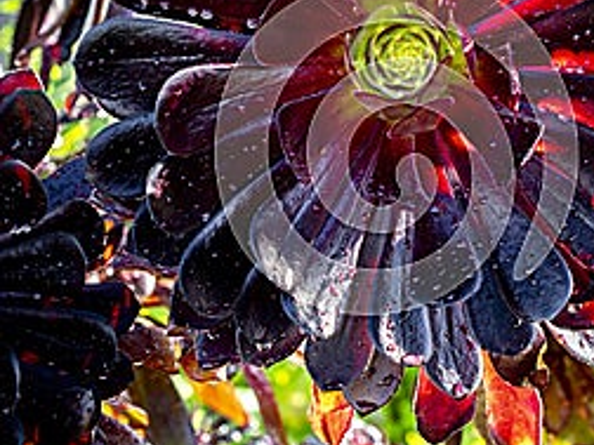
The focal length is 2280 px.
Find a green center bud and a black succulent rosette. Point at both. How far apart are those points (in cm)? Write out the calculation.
Green center bud: pixel (401, 52), depth ≈ 60.1 cm
Black succulent rosette: pixel (399, 78), depth ≈ 60.1 cm
Gap across the image ≈ 0.7 cm
Depth gap = 60.1 - 60.1 = 0.0 cm
Straight-line distance = √(gap across the image² + depth gap²) = √(0.7² + 0.0²) = 0.7 cm
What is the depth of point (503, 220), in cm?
60.1
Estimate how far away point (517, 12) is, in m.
0.599
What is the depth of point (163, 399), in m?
0.829
